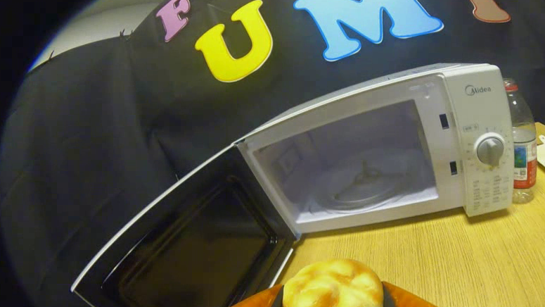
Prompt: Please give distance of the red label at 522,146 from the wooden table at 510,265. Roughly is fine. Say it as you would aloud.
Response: nineteen centimetres

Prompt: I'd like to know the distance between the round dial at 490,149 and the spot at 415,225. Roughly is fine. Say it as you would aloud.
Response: seventeen centimetres

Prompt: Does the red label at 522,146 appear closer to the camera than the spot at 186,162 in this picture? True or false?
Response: true

